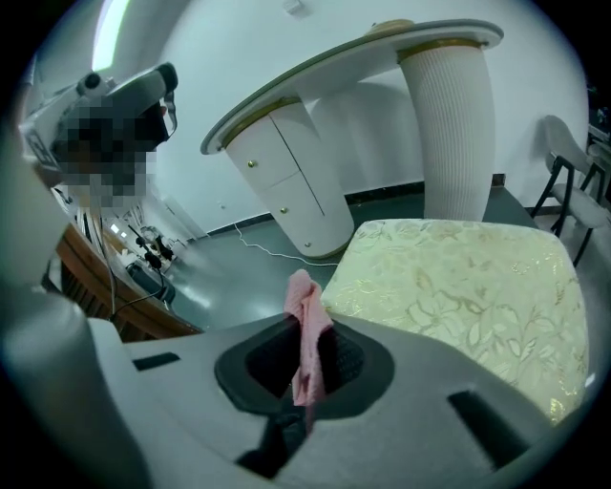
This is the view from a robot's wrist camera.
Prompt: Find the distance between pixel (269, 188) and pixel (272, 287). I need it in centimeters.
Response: 58.9

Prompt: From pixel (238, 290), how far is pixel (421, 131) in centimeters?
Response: 134.8

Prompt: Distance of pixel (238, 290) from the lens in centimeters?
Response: 97.7

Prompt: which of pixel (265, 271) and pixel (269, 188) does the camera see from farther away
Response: pixel (265, 271)

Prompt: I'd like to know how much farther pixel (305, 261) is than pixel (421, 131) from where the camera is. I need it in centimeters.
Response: 51.2

